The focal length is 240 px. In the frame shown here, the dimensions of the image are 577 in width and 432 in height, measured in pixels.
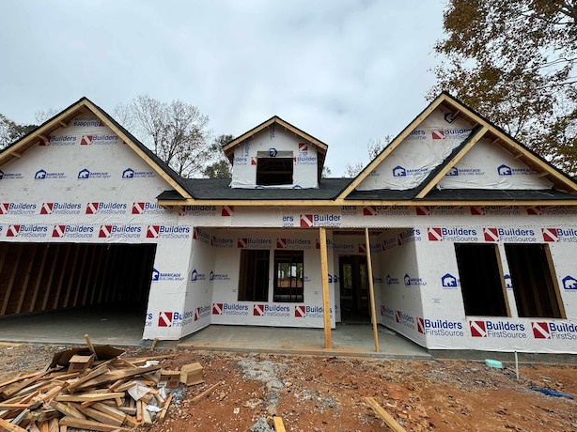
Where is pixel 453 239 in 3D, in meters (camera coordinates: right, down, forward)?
(4.11, 0.60, 5.96)

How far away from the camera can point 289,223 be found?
6.42m

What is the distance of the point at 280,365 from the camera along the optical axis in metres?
4.76

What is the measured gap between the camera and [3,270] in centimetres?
759

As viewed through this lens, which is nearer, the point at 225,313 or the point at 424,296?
the point at 424,296

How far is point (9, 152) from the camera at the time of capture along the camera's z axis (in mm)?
6619

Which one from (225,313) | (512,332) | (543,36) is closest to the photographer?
(512,332)

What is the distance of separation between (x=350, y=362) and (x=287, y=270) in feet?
15.5

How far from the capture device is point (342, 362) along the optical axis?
507cm

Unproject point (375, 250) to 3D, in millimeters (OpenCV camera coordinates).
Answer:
(3179, 1263, 8699)

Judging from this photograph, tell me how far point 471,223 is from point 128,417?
7.69 meters

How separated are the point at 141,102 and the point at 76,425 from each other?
75.1ft

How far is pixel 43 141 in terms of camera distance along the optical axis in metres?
7.07

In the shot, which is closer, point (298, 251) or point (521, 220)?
point (521, 220)

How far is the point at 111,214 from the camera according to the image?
6422 mm

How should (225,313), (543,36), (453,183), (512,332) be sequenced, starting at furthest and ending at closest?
1. (543,36)
2. (225,313)
3. (453,183)
4. (512,332)

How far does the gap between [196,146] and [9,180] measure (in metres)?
15.0

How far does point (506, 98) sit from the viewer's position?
11.4m

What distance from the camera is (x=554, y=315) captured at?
5.81 meters

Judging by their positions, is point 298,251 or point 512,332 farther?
point 298,251

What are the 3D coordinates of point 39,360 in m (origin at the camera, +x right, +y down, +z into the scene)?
(-5.11, 2.96, 4.70)

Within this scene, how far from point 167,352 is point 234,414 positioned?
9.83 ft

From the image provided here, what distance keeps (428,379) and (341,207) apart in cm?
398
